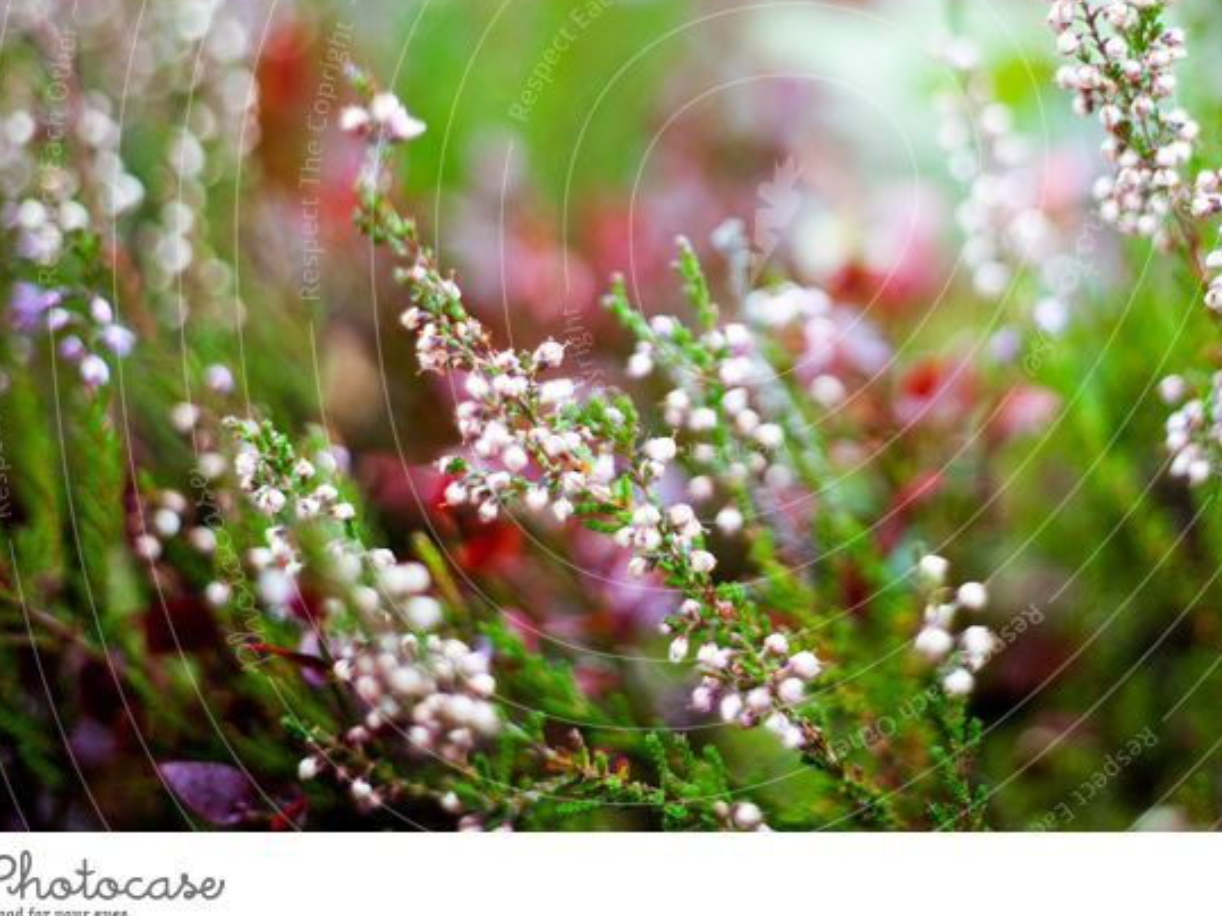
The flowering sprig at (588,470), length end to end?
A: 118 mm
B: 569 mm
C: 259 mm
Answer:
A
